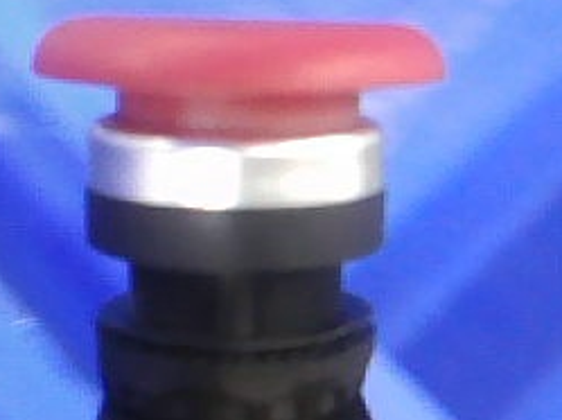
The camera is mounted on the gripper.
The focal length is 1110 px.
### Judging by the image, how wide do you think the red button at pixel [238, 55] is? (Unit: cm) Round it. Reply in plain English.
Approximately 1 centimeter.

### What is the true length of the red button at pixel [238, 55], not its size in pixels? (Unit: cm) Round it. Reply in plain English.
Best guess, 4 centimeters.

